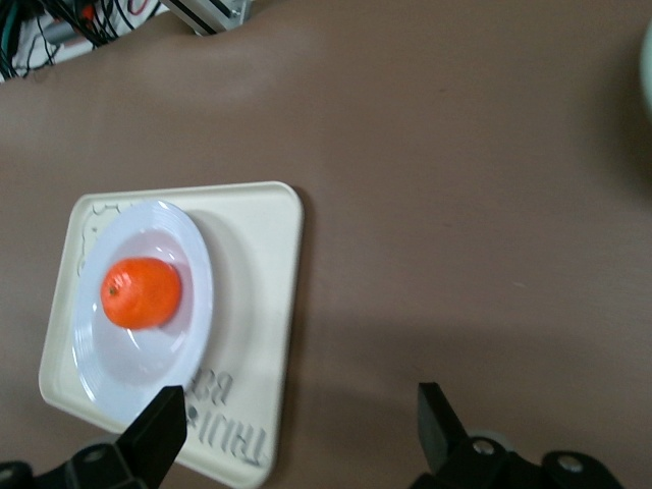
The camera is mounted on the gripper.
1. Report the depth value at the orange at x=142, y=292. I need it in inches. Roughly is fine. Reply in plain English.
Looking through the camera, the orange at x=142, y=292 is about 14 inches away.
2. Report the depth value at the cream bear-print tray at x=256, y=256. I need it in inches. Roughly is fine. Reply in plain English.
Looking through the camera, the cream bear-print tray at x=256, y=256 is about 15 inches away.
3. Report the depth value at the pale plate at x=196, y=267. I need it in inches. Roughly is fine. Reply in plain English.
Looking through the camera, the pale plate at x=196, y=267 is about 15 inches away.
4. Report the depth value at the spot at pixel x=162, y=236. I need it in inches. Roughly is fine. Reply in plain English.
Looking through the camera, the spot at pixel x=162, y=236 is about 16 inches away.
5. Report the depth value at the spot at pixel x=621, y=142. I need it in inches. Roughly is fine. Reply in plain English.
Looking through the camera, the spot at pixel x=621, y=142 is about 10 inches away.
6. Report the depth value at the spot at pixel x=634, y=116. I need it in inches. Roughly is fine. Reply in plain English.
Looking through the camera, the spot at pixel x=634, y=116 is about 10 inches away.
